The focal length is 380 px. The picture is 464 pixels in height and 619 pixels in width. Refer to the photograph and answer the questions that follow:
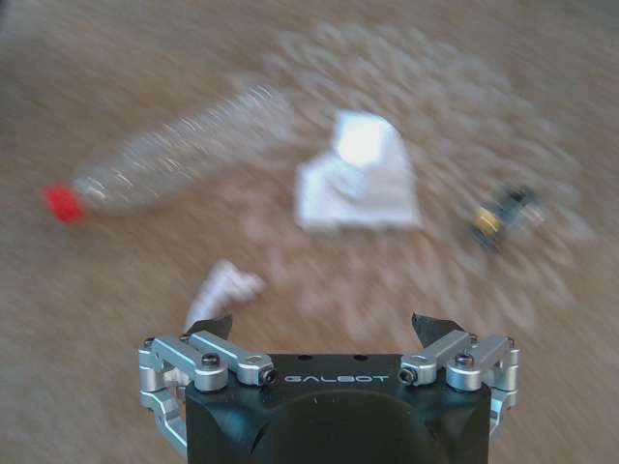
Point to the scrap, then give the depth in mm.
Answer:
(227, 288), 339 mm

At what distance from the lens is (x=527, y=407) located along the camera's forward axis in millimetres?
355

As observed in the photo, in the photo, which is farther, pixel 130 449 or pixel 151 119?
pixel 151 119

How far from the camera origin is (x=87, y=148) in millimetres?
379

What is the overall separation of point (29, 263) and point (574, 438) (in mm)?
520

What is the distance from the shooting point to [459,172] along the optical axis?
1.491 ft

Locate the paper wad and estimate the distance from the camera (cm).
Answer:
(357,179), 37.2 cm

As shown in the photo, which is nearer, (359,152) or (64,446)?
(64,446)

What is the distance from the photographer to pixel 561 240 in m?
0.441

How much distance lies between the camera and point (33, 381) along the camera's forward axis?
11.54 inches

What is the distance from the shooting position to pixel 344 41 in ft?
1.670

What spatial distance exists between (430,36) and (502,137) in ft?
0.611

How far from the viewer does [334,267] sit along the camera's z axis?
0.376 meters

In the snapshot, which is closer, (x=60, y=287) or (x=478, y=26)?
(x=60, y=287)

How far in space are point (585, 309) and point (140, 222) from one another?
0.474 m

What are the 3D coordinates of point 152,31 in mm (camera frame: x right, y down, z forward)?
(-185, -247, 456)

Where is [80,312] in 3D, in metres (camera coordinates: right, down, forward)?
(-0.189, 0.066, 0.318)

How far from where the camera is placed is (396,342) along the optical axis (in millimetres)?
357

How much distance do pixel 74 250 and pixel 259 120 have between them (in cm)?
23.2

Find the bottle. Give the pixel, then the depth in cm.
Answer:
(175, 156), 34.3 cm
